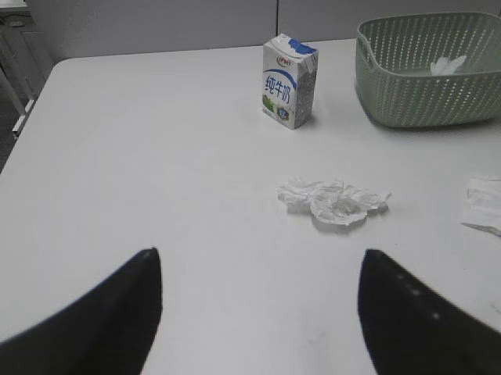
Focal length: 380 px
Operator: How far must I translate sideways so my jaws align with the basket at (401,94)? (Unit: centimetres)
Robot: It comes to 17.6 cm to the right.
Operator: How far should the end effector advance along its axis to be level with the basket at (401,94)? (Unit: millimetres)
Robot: Close to 375 mm.
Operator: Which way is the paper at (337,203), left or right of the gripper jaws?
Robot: Right, as far as I can tell.
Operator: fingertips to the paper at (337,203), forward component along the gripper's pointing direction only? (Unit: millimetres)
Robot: It's 286 mm.
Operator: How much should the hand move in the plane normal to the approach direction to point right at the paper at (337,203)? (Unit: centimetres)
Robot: Move the gripper 8.9 cm to the right and 10.5 cm down.
